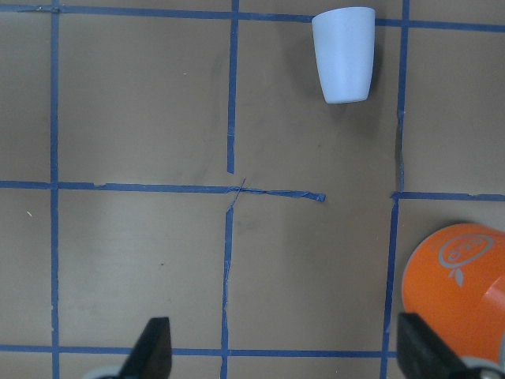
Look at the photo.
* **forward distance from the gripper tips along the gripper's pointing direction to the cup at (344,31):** 0.30 meters.
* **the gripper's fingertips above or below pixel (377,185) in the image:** Below.
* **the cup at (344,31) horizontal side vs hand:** Right.
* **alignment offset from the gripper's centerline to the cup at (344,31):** Right 0.09 meters / up 0.22 meters.
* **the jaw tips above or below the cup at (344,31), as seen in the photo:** Below.
